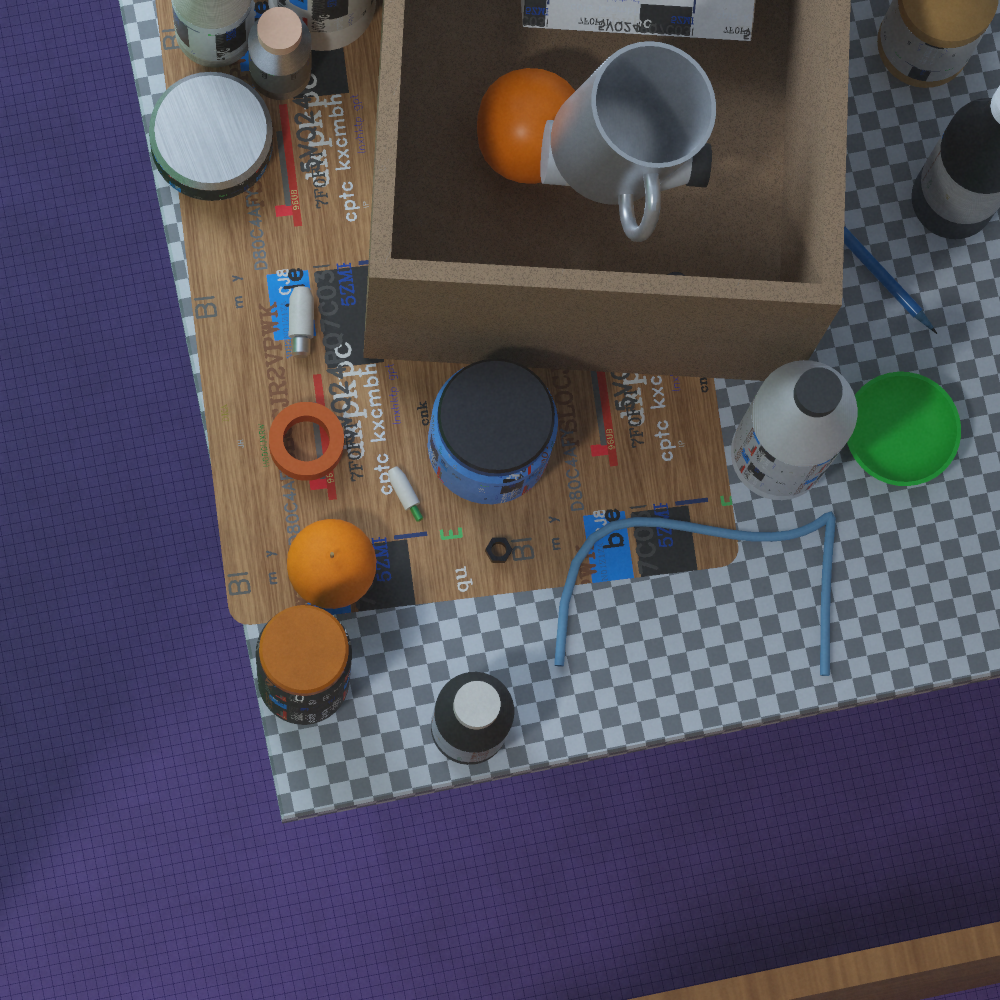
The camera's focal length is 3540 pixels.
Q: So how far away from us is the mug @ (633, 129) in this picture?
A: approx. 2.37 m
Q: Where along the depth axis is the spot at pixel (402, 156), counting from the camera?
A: approx. 2.47 m
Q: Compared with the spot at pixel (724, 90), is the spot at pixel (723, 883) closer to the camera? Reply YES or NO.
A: NO
